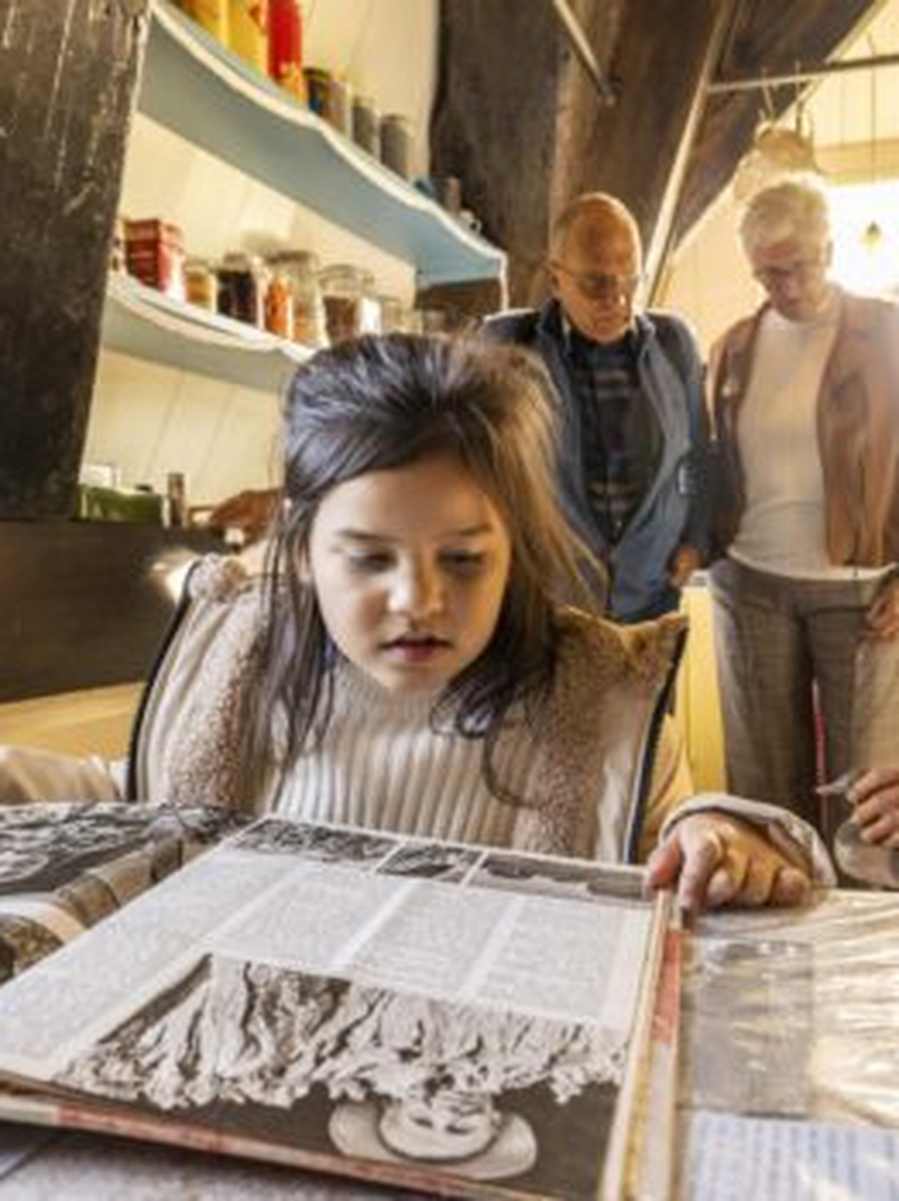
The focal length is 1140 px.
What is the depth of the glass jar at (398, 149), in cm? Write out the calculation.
Edge pixels: (395, 113), (395, 173)
Actual span ≈ 12.7 cm
Span in pixels = 173 - 113 = 60 px
Distance = focal length * actual span / span in pixels = 1140 * 12.7 / 60 = 241.3 cm
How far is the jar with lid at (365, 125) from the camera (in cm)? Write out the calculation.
Edge pixels: (365, 97), (365, 152)
Actual span ≈ 11.0 cm
Span in pixels = 152 - 97 = 55 px
Distance = focal length * actual span / span in pixels = 1140 * 11.0 / 55 = 228.0 cm
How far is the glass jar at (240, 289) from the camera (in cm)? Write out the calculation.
Edge pixels: (241, 252), (241, 322)
Actual span ≈ 11.6 cm
Span in pixels = 322 - 252 = 70 px
Distance = focal length * actual span / span in pixels = 1140 * 11.6 / 70 = 188.9 cm
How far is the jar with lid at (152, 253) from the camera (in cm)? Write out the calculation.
Edge pixels: (157, 217), (157, 291)
Actual span ≈ 11.0 cm
Span in pixels = 291 - 217 = 74 px
Distance = focal length * actual span / span in pixels = 1140 * 11.0 / 74 = 169.5 cm
